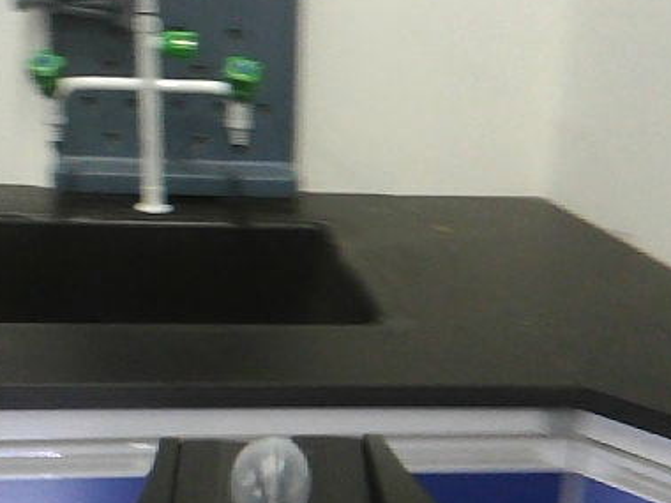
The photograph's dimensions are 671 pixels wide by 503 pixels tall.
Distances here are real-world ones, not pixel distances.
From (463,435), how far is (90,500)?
347 mm

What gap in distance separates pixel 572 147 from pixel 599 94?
0.108 metres

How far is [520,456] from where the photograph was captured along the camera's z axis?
2.752 ft

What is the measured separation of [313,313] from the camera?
1232 mm

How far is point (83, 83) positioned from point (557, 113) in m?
0.764

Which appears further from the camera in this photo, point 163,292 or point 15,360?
point 163,292

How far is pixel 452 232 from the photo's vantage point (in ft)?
4.223

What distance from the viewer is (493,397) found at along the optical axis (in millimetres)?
810

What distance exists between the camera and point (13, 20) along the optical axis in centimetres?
129.0

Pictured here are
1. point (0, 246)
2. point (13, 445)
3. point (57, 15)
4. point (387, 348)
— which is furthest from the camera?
point (57, 15)

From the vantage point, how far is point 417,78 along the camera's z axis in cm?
144.0

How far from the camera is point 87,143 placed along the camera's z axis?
135.4 centimetres

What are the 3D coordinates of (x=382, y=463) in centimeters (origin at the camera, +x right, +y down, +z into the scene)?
(0.6, 2.7, 11.0)

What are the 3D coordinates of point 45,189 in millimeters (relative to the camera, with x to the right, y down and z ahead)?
(-449, -96, 1328)

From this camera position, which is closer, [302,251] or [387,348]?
[387,348]

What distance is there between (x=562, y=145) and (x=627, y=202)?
0.723 ft

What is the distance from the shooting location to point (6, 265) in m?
1.167

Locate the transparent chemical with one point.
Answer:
(271, 493)
